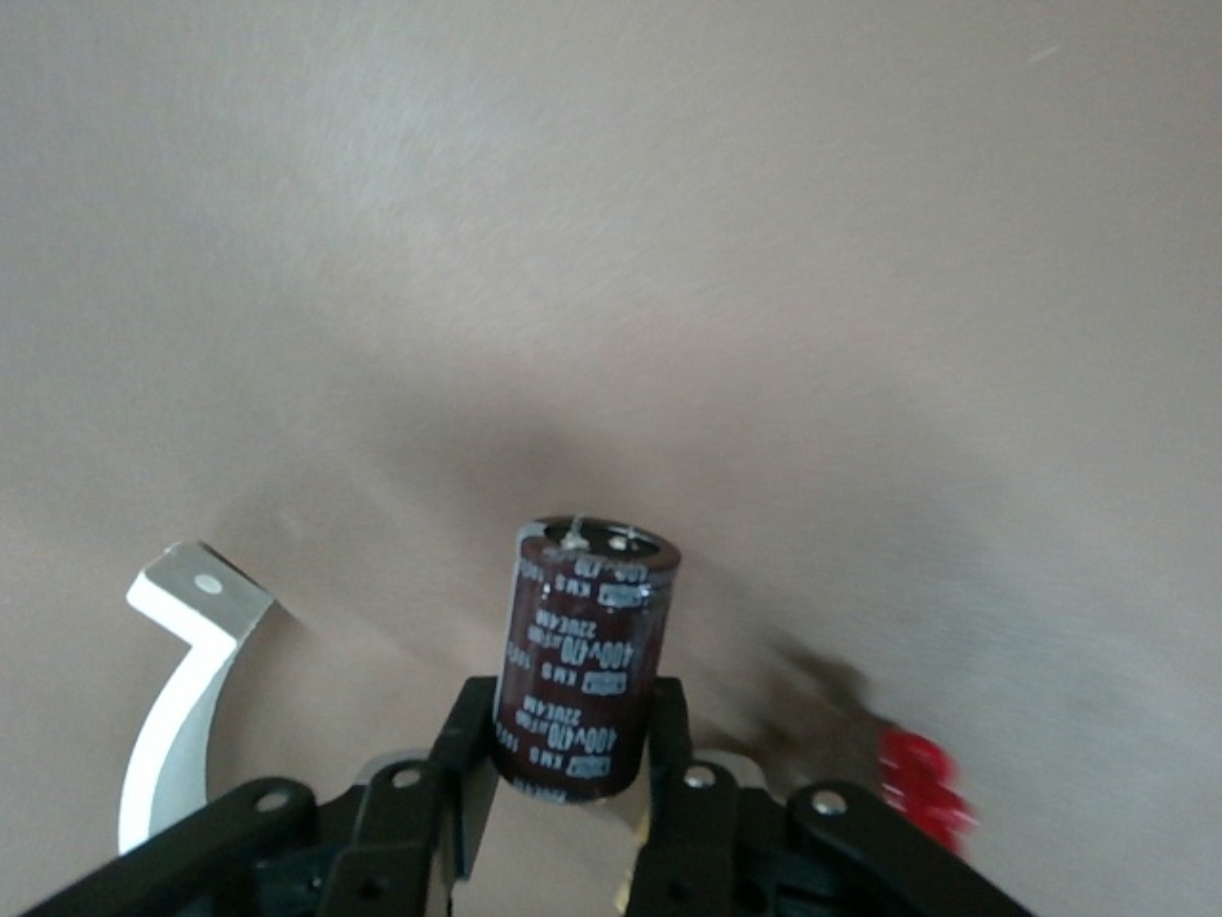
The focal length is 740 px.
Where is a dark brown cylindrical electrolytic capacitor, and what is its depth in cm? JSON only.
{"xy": [592, 577], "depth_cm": 12.0}
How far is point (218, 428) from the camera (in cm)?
17.2
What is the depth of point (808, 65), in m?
0.158
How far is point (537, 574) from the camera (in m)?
0.123
